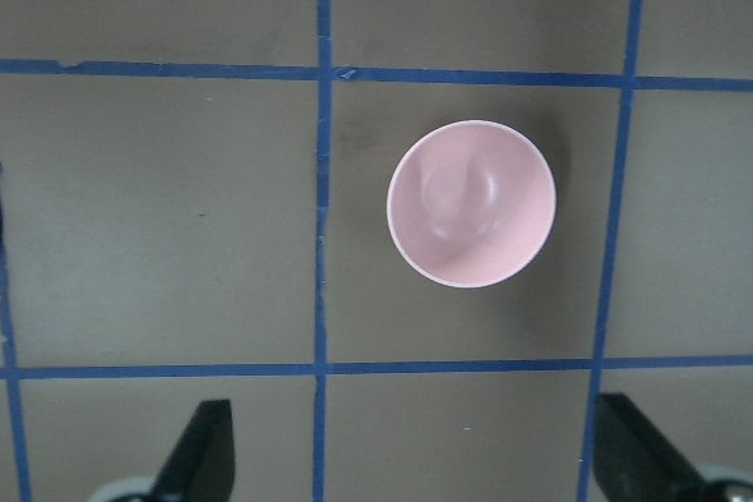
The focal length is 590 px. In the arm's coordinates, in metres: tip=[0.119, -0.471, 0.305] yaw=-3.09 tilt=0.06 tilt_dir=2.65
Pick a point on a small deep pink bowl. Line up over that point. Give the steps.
Small deep pink bowl: pixel (471, 205)
Where the gripper would land: (362, 219)
Error right in the image ≈ 0.086 m
Error up in the image ≈ 0.009 m
Image right, in the arm's axes = (cos(yaw), sin(yaw)) = (cos(-3.09), sin(-3.09)) = (-0.999, -0.052)
Image up, in the arm's axes = (-sin(yaw), cos(yaw)) = (0.052, -0.999)
Move = error right · image right + error up · image up = 0.086 · (-0.999, -0.052) + 0.009 · (0.052, -0.999) = (-0.085, -0.013) m
New position = tip + move = (0.119, -0.471) + (-0.085, -0.013) = (0.034, -0.484) m
Length of the move = √((-0.085)² + (-0.013)²) = 0.086 m
Already lined up (within 0.02 m)? 0.086 ≥ 0.02, so no
